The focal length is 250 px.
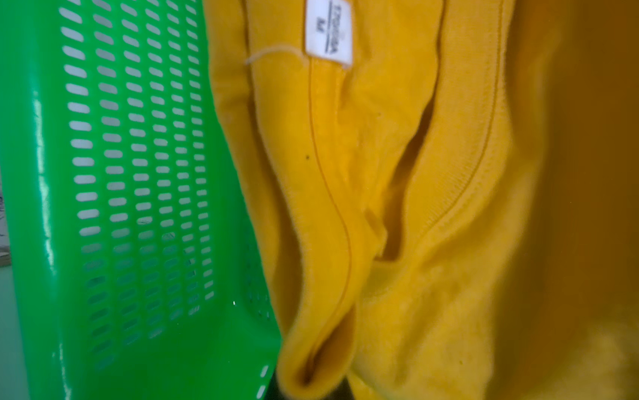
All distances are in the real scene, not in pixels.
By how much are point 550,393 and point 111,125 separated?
208mm

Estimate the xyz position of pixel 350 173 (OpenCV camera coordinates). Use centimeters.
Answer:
(0.9, -0.8, 7.5)

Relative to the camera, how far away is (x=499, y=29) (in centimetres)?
8.7

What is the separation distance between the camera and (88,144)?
0.361 feet

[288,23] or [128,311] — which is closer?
[288,23]

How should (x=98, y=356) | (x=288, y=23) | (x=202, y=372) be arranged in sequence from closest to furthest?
(x=288, y=23)
(x=98, y=356)
(x=202, y=372)

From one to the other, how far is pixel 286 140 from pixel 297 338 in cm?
4.8

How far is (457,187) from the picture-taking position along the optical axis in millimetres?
91

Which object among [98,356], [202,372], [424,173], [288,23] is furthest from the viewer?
[202,372]

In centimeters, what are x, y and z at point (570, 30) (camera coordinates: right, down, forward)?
(8.3, -5.2, 8.4)

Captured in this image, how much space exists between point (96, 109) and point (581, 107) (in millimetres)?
194

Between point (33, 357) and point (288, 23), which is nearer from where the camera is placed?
point (288, 23)

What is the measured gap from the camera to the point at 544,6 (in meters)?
0.085

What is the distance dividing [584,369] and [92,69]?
0.221 m

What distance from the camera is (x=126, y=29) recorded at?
0.401 feet

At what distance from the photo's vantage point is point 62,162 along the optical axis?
0.102 metres

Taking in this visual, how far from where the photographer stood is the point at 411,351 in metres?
0.096

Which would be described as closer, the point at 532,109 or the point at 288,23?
the point at 288,23

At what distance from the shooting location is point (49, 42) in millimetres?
97

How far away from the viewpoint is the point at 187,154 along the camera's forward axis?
0.509 feet

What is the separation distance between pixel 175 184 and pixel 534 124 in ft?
0.570

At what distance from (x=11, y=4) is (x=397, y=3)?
0.142 meters

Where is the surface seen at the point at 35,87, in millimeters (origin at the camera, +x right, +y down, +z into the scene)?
(-113, -42, 94)
